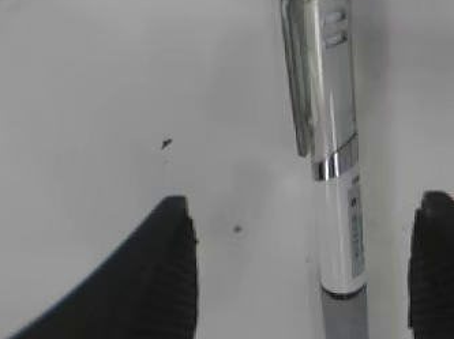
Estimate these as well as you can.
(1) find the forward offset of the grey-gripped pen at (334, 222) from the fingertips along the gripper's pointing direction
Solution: About 0.034 meters
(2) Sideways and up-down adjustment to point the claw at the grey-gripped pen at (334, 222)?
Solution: Right by 0.009 meters, then down by 0.028 meters
